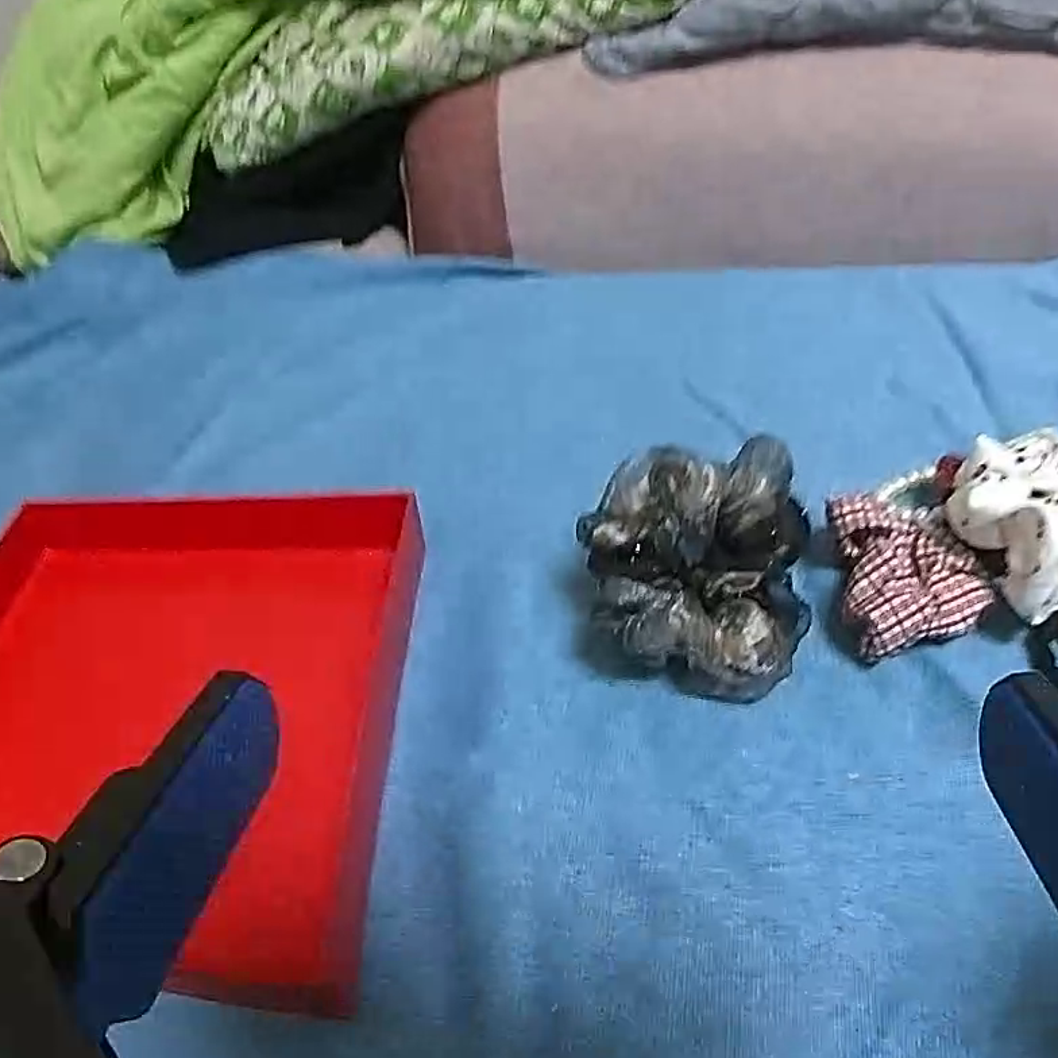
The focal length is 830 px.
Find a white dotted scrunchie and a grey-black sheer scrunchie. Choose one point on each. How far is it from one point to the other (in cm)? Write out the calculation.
White dotted scrunchie: at (1041, 529), depth ≈ 30.1 cm
Grey-black sheer scrunchie: at (692, 579), depth ≈ 32.5 cm
Offset across the image ≈ 14.0 cm
Depth offset = 32.5 − 30.1 = 2.4 cm
Straight-line distance = √(offset across the image² + depth offset²) = √(14.0² + 2.4²) = 14.2 cm
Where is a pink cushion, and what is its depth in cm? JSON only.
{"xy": [842, 159], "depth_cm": 64.7}
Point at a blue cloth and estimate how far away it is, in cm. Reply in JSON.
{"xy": [705, 883], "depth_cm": 24.4}
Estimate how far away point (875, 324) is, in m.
0.562
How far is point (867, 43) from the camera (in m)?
0.642
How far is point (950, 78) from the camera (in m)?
0.636
